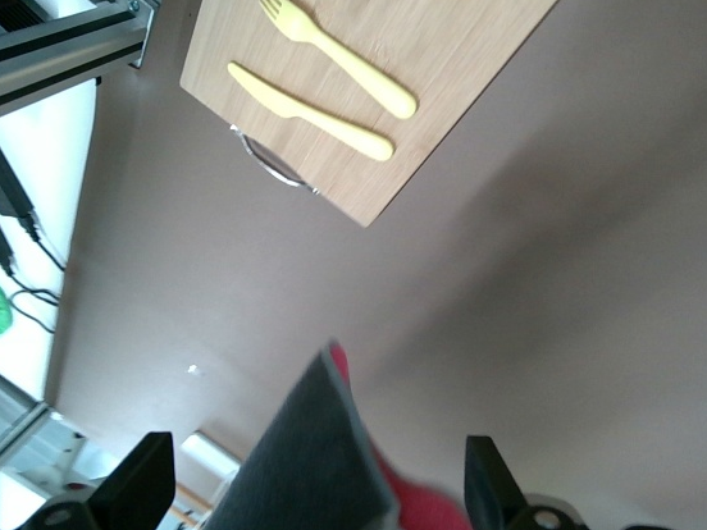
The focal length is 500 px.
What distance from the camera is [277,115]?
1.562 ft

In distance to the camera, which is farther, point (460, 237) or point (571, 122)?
point (460, 237)

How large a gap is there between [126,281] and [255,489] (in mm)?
634

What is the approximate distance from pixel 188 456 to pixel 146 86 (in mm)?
853

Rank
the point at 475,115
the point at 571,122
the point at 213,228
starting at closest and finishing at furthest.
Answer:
1. the point at 571,122
2. the point at 475,115
3. the point at 213,228

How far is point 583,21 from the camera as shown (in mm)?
346

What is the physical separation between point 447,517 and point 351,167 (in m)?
0.34

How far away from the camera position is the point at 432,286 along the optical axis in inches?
21.41

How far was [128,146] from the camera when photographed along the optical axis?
0.60 metres

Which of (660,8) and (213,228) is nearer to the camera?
(660,8)

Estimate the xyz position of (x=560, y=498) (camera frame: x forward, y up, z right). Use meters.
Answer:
(0.685, -0.327, 0.289)

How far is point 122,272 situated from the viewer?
2.527ft

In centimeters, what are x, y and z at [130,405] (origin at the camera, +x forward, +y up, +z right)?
(108.2, -30.7, -48.9)

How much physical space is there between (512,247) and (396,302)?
159 millimetres

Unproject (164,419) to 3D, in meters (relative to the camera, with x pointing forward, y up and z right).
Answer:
(1.051, -0.328, -0.401)

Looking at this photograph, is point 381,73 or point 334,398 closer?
point 334,398

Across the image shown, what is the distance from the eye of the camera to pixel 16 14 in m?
0.52

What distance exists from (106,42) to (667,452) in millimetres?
723

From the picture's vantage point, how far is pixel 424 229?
0.50m

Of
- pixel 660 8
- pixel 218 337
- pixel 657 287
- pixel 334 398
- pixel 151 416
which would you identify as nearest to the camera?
pixel 334 398

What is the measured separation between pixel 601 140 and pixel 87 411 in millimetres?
1264

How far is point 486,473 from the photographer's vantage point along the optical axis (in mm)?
124

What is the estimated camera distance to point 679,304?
0.44 metres
